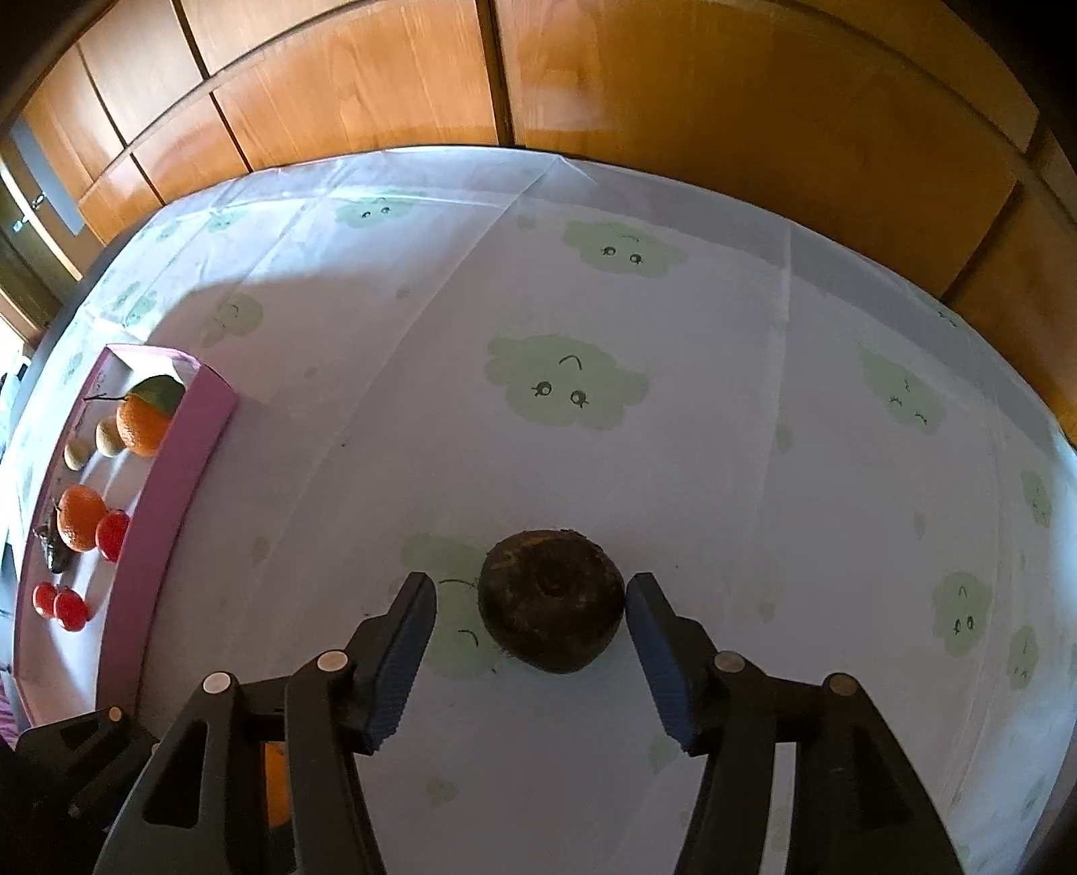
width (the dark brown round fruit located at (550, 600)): 4.6 centimeters.
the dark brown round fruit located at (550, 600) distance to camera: 11.4 centimeters.
